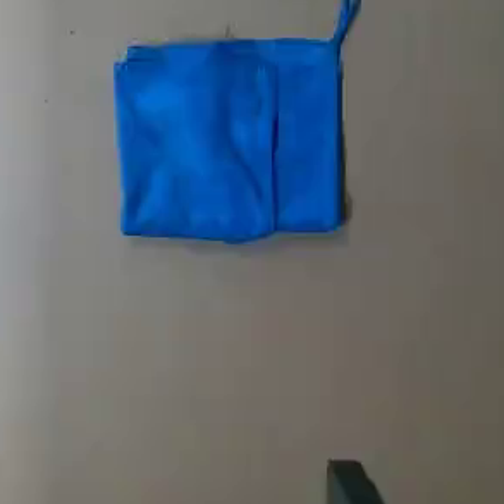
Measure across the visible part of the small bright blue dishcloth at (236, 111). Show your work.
Actual size ≈ 16.8 cm
Edge pixels: (117, 111), (339, 111)
Size in the image = 339 − 117 = 222 px
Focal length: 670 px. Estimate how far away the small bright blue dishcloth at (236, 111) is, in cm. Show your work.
Depth = focal length × actual size / size in the image = 670 × 16.8 / 222 = 50.7 cm
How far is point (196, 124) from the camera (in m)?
0.502
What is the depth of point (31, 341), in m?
0.555
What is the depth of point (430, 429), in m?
0.554
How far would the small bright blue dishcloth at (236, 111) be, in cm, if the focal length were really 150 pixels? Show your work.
Depth = focal length × actual size / size in the image = 150 × 16.8 / 222 = 11.4 cm
